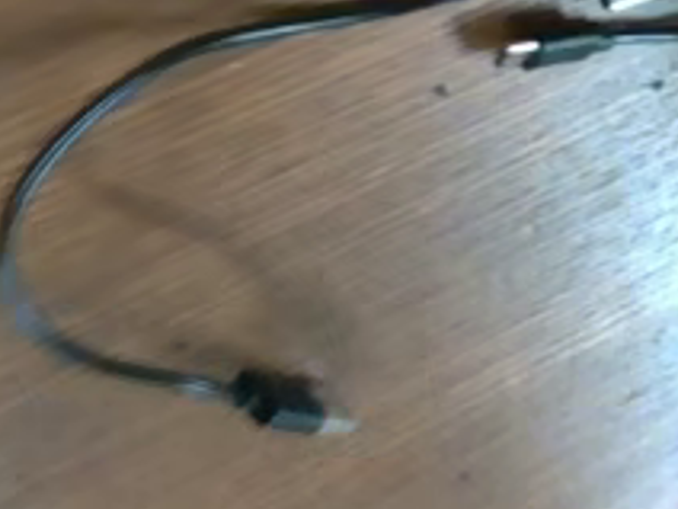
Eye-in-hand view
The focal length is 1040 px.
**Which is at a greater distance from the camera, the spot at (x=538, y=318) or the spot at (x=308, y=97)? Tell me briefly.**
Probably the spot at (x=538, y=318).

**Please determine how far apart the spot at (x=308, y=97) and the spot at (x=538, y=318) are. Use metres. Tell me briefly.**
The distance is about 0.082 m.

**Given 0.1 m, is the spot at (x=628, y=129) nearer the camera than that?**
no

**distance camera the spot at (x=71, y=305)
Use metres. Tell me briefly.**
Its depth is about 0.215 m.

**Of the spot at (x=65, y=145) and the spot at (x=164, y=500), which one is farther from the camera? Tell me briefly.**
Probably the spot at (x=164, y=500).

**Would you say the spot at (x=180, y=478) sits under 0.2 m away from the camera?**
no

